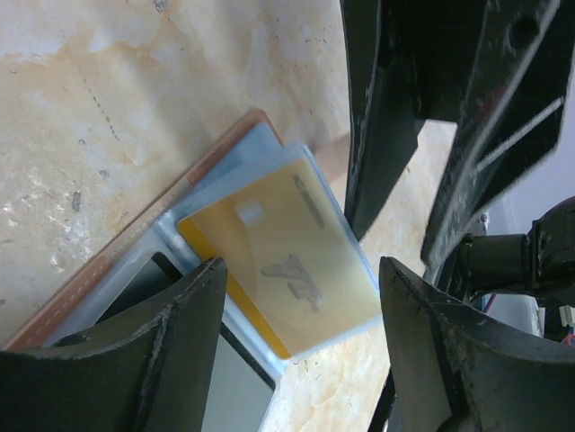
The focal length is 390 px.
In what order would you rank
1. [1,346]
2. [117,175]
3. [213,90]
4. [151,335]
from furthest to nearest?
[213,90]
[117,175]
[1,346]
[151,335]

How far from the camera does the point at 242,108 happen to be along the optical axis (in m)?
0.184

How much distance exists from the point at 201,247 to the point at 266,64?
0.105 metres

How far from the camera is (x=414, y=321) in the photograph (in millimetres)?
100

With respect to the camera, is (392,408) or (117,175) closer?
(117,175)

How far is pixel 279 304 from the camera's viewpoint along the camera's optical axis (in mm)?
159

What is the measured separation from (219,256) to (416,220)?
0.241m

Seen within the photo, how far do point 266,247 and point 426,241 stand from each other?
5.8cm

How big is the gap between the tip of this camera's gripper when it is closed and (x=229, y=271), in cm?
2.8

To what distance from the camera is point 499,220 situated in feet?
2.007

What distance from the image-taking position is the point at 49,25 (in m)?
0.122

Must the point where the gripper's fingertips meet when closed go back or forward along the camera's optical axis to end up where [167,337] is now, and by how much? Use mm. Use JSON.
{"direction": "back", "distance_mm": 62}

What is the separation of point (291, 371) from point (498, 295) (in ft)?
1.520

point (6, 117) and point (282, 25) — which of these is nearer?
point (6, 117)

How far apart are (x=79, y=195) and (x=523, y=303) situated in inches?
30.31

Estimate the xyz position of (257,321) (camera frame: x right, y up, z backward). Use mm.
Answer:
(-13, -44, -164)

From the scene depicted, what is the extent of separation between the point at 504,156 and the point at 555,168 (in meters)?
0.579

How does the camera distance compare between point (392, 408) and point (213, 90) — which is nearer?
point (213, 90)

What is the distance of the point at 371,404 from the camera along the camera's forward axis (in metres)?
0.255

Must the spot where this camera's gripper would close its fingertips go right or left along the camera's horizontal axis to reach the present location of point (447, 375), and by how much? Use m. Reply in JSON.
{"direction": "right", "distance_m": 0.028}

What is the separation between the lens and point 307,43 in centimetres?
23.1

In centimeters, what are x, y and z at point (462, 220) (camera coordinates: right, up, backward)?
(6.5, -0.2, -14.2)

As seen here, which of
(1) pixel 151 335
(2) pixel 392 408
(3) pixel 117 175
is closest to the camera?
(1) pixel 151 335

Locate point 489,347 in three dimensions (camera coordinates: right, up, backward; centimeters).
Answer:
(3.5, -2.3, -6.5)

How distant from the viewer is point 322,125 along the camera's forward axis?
0.237m

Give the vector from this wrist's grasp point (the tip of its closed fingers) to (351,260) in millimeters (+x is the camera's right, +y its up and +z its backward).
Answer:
(20, 2, -1)

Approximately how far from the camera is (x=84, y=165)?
126mm
